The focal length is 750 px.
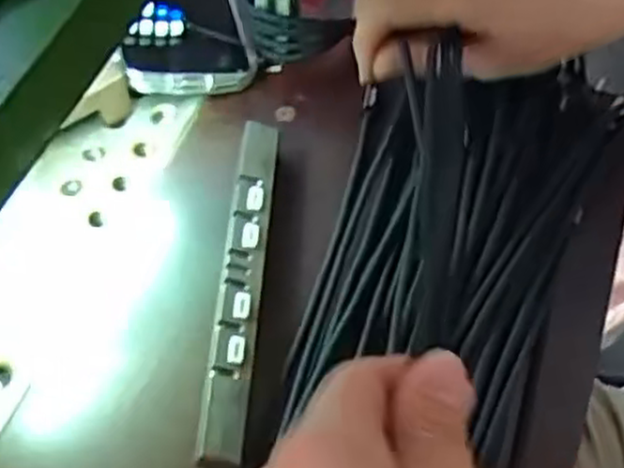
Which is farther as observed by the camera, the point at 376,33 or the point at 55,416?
the point at 376,33

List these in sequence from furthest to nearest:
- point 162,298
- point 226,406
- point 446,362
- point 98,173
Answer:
point 98,173 > point 162,298 > point 226,406 > point 446,362

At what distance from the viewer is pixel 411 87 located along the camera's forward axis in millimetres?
380

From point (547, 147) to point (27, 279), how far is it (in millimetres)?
264

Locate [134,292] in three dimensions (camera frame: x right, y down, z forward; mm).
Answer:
(-85, 28, 353)

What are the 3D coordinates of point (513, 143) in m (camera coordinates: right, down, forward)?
(0.096, -0.043, 0.380)

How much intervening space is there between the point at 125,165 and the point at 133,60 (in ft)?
0.183

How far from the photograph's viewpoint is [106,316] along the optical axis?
1.127 feet

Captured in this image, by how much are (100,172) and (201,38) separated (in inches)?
3.89

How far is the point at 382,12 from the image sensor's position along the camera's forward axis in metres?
0.357

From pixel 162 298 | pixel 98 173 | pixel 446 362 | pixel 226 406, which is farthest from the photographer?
pixel 98 173

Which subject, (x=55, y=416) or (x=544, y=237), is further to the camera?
(x=544, y=237)

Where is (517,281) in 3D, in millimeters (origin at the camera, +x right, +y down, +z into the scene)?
(93, 22, 353)

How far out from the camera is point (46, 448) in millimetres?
306

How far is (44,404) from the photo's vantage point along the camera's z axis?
1.041 ft

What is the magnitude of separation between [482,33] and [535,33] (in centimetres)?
2.3

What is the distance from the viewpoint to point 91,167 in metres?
0.396

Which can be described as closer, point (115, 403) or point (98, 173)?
point (115, 403)

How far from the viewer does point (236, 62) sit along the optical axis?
44.8cm

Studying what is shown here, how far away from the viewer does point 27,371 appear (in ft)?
1.070

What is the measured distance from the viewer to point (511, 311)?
1.135ft

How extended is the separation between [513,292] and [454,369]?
150mm

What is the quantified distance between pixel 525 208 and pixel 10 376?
0.252 m
